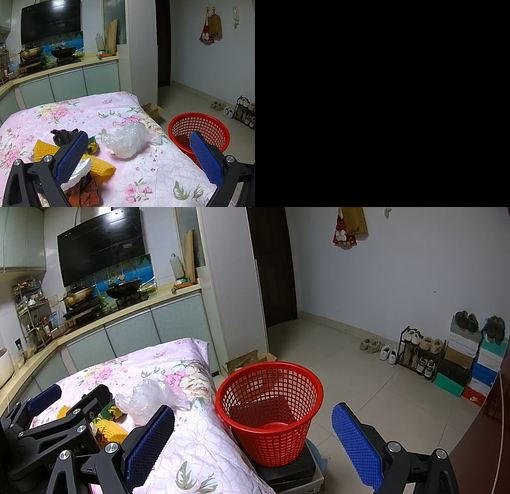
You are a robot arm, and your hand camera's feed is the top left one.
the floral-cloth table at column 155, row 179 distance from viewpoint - 20.7 cm
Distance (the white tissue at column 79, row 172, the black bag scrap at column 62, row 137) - 16.3 cm
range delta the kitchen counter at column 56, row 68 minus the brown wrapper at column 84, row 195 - 90.3 cm
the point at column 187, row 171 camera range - 21.2 cm
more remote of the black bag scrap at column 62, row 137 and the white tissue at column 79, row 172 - The black bag scrap
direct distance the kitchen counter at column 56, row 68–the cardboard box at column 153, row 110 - 105.7 cm
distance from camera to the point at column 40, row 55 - 115.0 cm
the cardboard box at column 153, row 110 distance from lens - 126.5 cm
